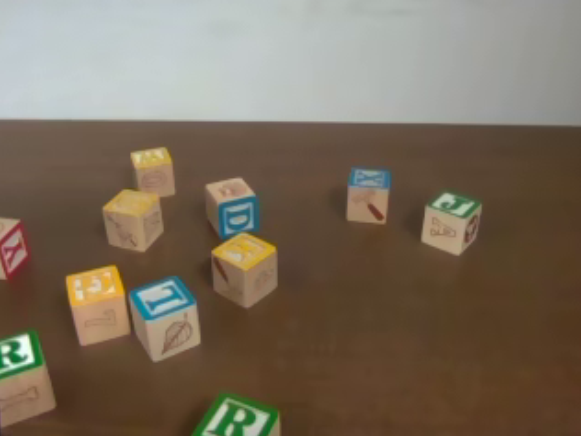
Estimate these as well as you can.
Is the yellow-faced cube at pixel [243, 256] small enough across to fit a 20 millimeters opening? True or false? false
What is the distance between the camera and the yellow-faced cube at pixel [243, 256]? 369 millimeters
